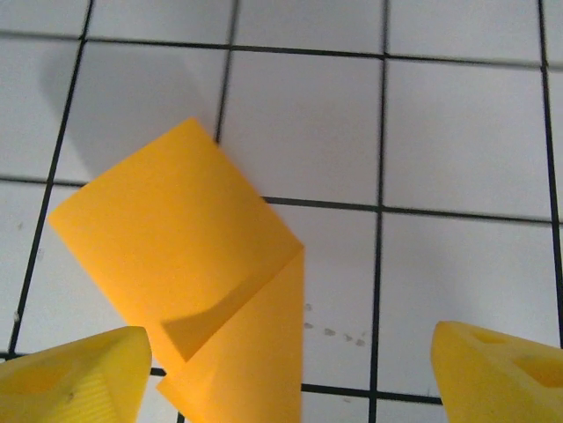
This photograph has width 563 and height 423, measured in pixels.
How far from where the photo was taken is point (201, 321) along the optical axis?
18.0 cm

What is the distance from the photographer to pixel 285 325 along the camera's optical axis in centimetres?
18.7

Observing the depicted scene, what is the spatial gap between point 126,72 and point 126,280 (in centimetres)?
13.6

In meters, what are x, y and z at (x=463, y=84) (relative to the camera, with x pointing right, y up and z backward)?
(0.114, 0.082, -0.215)

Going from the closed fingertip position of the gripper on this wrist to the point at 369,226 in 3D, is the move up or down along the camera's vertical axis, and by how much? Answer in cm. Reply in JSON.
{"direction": "up", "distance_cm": 2.8}

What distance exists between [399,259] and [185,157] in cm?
13.6

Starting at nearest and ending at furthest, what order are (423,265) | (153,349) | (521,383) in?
1. (521,383)
2. (153,349)
3. (423,265)

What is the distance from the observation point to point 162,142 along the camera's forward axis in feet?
0.659

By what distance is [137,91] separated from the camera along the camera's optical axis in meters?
0.221

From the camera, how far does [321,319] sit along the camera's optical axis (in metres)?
0.190

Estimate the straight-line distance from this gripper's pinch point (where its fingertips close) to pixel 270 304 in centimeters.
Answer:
9.6

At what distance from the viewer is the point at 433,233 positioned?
0.197 meters

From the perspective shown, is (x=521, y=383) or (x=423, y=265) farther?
(x=423, y=265)

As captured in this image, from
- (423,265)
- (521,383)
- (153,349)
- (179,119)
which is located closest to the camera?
(521,383)

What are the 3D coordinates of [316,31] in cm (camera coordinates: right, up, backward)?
(2.3, 12.0, -22.6)

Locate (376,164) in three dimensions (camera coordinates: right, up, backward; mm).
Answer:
(57, 30, -207)

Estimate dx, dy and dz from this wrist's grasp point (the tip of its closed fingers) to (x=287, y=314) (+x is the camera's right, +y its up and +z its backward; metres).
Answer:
(0.001, -0.019, -0.096)

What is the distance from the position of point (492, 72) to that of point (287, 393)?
227mm

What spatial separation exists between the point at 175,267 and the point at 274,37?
0.158 meters

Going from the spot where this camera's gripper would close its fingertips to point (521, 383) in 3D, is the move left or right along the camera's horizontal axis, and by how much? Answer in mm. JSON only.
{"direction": "right", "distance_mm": 40}

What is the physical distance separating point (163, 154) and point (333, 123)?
0.103m

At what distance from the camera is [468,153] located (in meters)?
0.206

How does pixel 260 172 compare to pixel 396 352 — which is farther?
pixel 260 172

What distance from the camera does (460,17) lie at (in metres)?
0.225

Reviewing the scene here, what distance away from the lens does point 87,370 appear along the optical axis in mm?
69

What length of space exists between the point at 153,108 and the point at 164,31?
0.185 ft

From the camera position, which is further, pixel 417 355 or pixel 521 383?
pixel 417 355
